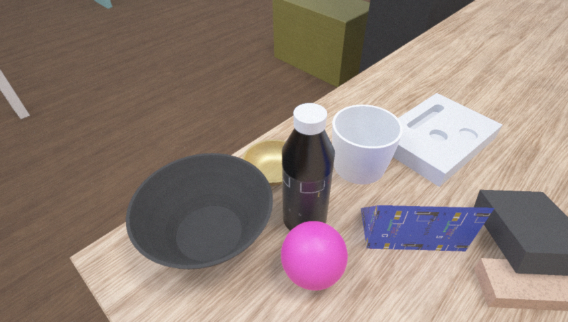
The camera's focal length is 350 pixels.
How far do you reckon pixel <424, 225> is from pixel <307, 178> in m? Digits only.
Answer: 0.13
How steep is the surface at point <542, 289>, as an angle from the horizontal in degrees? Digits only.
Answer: 0
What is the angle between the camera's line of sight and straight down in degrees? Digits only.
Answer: 45
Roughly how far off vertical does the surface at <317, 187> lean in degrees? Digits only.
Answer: 0
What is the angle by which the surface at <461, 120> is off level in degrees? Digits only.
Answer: 0
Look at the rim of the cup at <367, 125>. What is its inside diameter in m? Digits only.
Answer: 0.08
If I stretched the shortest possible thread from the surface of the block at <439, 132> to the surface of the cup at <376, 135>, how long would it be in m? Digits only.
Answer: 0.01
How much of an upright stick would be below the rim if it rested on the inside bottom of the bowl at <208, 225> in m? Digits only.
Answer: 0.05
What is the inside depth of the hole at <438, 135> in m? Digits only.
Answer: 0.01
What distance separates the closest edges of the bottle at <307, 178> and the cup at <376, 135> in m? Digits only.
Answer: 0.05
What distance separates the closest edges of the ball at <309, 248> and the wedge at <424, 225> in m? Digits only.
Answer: 0.04
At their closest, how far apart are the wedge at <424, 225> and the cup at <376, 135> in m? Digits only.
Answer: 0.04
